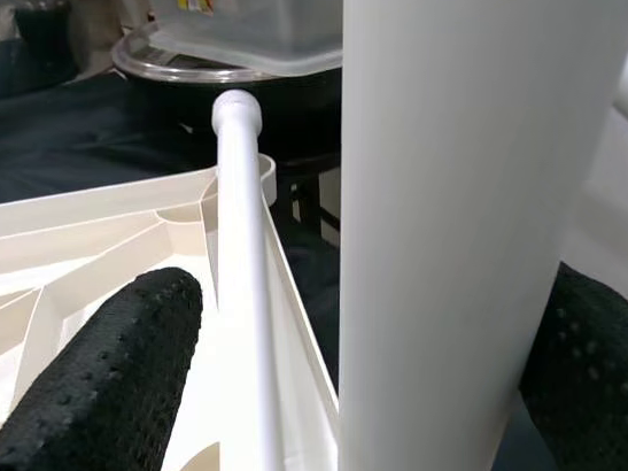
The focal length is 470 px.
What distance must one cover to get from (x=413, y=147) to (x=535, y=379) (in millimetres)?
48

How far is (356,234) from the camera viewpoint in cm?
7.3

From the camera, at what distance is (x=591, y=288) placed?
7.6cm

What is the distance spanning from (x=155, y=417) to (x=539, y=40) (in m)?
0.075

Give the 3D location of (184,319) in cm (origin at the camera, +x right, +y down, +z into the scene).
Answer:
(-2.5, 1.6, 9.0)

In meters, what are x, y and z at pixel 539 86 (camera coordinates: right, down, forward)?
(0.026, -0.017, 0.053)

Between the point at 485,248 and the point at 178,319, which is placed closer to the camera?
the point at 485,248

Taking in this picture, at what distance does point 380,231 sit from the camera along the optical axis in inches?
2.69

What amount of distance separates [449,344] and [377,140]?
33 millimetres

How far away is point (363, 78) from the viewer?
0.062 meters

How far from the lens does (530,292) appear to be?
2.74 inches

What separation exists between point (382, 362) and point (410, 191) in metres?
0.031

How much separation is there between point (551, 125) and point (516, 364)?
0.042 meters

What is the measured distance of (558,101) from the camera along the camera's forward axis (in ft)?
0.178

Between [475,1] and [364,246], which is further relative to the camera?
[364,246]

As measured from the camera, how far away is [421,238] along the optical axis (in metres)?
0.065

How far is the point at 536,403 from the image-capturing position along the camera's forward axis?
7.9cm

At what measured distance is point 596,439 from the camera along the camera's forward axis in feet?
0.223

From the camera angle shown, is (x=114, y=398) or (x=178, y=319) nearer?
(x=114, y=398)

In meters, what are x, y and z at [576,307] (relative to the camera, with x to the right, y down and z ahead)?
(0.041, 0.011, 0.073)
